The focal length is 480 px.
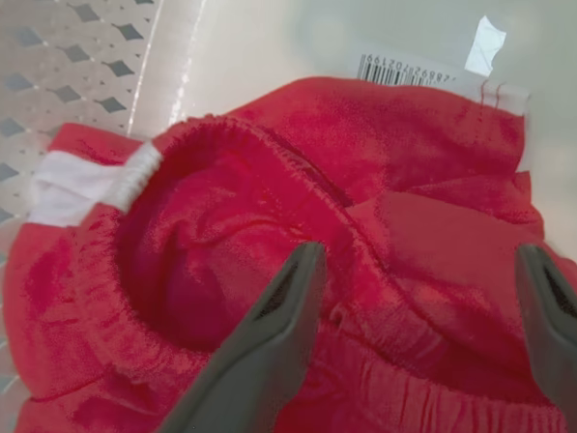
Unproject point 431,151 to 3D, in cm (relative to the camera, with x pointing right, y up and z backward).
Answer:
(4.9, 2.3, -15.9)

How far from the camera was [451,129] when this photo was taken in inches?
6.25

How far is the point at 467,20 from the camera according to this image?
17.5 cm

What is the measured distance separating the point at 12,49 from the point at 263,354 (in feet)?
0.327

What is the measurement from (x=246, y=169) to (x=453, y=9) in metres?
0.101

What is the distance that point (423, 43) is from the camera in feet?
0.584

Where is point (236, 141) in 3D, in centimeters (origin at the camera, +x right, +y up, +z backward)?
(-1.5, 2.4, -15.9)

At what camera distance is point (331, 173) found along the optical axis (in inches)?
6.45

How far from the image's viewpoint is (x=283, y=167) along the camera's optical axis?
0.154 meters

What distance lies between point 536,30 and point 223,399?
0.177 m

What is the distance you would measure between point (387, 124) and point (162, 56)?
0.265ft

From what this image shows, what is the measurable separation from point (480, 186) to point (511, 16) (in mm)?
72

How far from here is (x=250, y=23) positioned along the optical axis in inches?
7.30

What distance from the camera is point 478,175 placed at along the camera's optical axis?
0.525 ft

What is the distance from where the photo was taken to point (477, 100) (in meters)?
0.175

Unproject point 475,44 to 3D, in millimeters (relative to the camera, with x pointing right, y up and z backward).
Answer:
(72, 68, -176)

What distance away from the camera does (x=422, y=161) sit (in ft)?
0.522

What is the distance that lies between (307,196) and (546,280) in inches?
3.17
